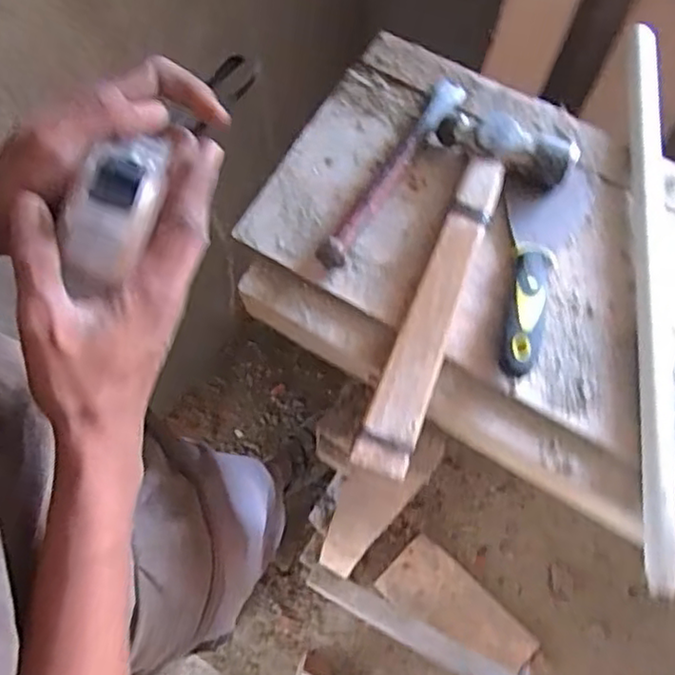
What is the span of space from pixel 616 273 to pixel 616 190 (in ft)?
0.249

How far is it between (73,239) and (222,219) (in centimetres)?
92.5

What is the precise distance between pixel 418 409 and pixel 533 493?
3.608 ft

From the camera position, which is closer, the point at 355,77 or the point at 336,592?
the point at 355,77

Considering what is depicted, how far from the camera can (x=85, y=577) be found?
0.329 meters

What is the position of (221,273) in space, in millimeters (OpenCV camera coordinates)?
(-224, -124, 1283)

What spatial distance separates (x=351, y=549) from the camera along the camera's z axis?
0.904 m

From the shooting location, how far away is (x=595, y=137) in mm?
559

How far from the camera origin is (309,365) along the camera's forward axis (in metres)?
1.522

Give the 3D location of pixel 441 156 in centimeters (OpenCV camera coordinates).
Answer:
(8.8, -15.3, 56.0)

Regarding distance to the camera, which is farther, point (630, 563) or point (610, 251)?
point (630, 563)

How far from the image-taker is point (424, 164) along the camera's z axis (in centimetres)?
54.8

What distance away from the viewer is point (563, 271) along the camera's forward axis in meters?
0.516

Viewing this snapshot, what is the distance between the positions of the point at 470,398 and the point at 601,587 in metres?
1.103

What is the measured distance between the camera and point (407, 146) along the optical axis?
53.9cm

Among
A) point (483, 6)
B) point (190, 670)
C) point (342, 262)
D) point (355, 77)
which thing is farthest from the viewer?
point (190, 670)

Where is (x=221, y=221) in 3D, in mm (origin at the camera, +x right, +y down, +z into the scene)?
(-214, -214, 1225)

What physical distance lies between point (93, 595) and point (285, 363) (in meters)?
1.208

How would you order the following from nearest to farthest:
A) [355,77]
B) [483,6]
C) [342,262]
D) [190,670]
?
[342,262] < [355,77] < [483,6] < [190,670]

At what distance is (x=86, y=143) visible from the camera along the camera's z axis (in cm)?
32.4

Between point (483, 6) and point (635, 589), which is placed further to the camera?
point (635, 589)

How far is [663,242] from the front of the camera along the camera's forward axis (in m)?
0.522

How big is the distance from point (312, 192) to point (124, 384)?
25.9 centimetres
